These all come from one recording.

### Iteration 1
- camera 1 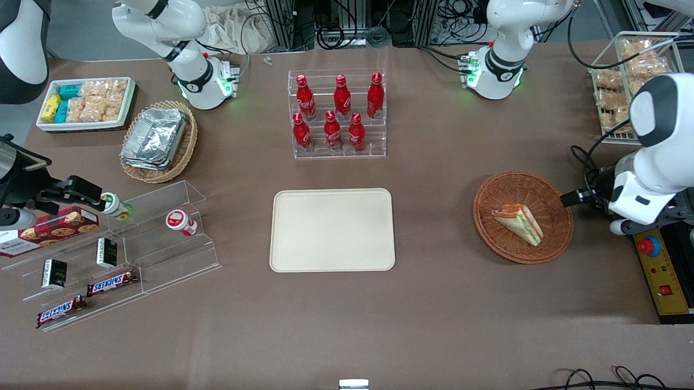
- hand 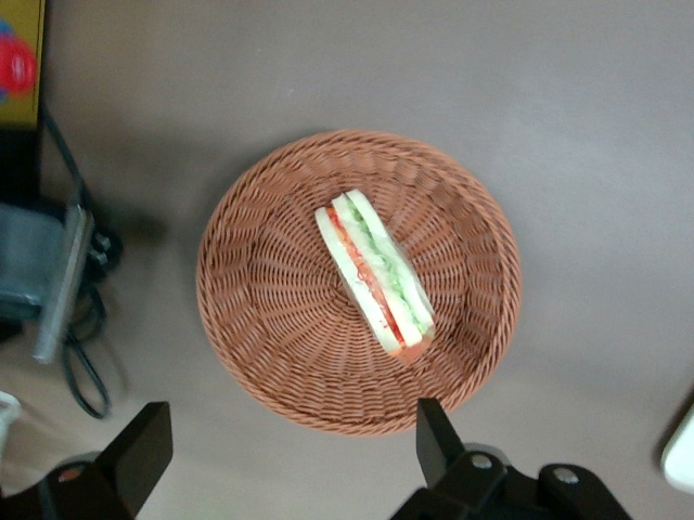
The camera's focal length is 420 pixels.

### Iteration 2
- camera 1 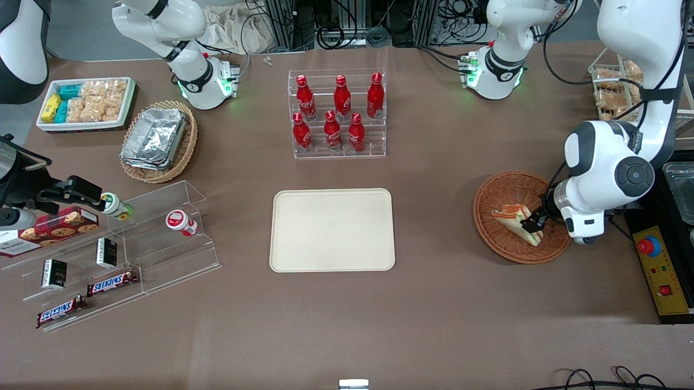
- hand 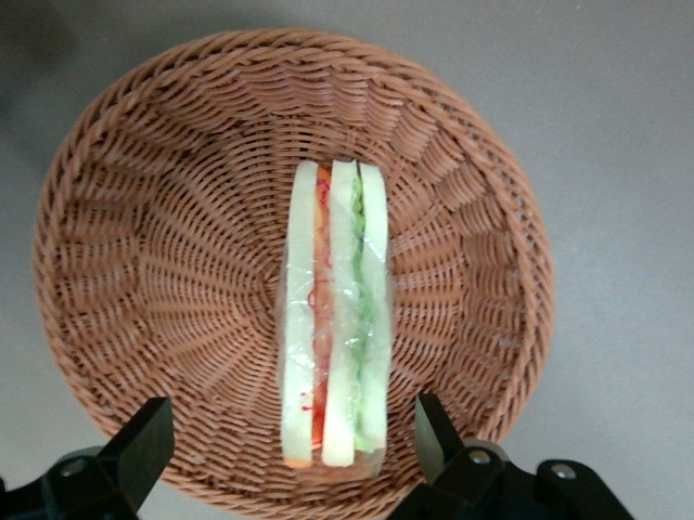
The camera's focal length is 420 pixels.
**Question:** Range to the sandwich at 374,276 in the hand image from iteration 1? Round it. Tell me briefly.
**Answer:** 33 cm, roughly.

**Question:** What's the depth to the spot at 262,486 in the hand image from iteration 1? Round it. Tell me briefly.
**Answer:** Approximately 52 cm.

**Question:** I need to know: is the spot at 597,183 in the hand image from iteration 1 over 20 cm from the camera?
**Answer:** yep

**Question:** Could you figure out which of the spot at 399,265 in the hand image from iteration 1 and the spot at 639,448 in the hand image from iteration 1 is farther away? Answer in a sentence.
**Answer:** The spot at 639,448 in the hand image from iteration 1 is farther.

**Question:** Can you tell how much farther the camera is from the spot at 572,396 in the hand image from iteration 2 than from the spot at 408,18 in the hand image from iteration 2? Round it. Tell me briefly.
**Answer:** 6 cm, approximately.

